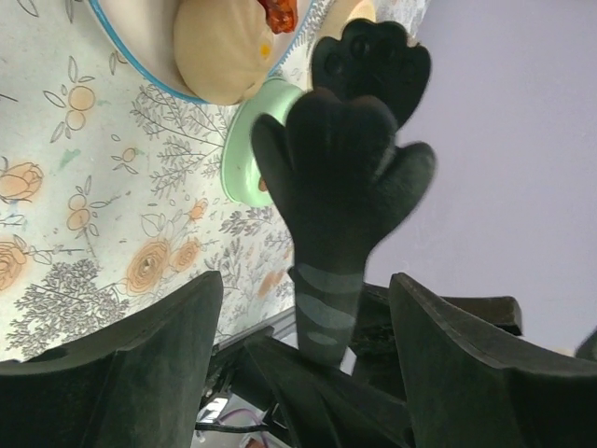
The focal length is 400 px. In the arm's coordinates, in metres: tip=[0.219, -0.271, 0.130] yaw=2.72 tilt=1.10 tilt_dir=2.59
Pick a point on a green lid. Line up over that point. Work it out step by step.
Green lid: at (278, 93)
Spot straight below the gripper: (305, 278)
Error right in the image ~ 0.154 m (measured parallel to the ground, though from here the point appears left of the landing spot)
Error up in the image ~ -0.062 m (measured parallel to the ground, though from here the point appears above the landing spot)
Image right, in the arm's axes = (cos(yaw), sin(yaw)) = (cos(2.72), sin(2.72)) = (-0.912, 0.409)
Image up, in the arm's axes = (-sin(yaw), cos(yaw)) = (-0.409, -0.912)
Move = error right * image right + error up * image up = 0.154 * (-0.912, 0.409) + (-0.062) * (-0.409, -0.912) = (-0.115, 0.120) m
Goal = tip + move = (0.219, -0.271) + (-0.115, 0.120) = (0.104, -0.151) m
Distance to move = sqrt((-0.115)**2 + 0.120**2) = 0.166 m
Already lined up (within 0.02 m)? 0.166 >= 0.02, so no
